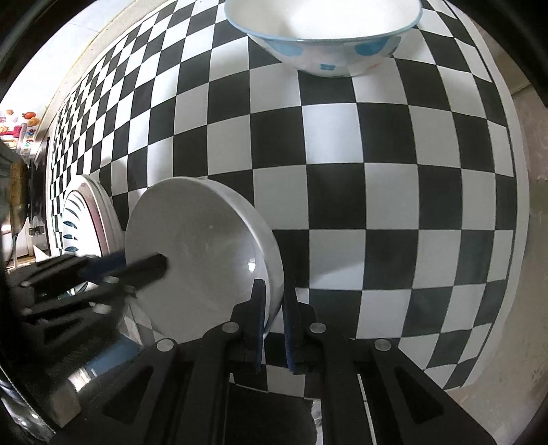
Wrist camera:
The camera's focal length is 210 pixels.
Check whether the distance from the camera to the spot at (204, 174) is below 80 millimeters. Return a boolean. false
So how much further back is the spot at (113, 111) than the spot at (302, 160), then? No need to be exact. 53 millimeters
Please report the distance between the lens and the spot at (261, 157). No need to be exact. 146 millimeters
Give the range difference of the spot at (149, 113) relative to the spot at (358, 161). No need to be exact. 45 millimeters
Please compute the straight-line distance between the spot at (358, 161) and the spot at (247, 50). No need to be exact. 134 millimeters
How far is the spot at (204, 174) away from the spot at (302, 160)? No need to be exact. 80 millimeters
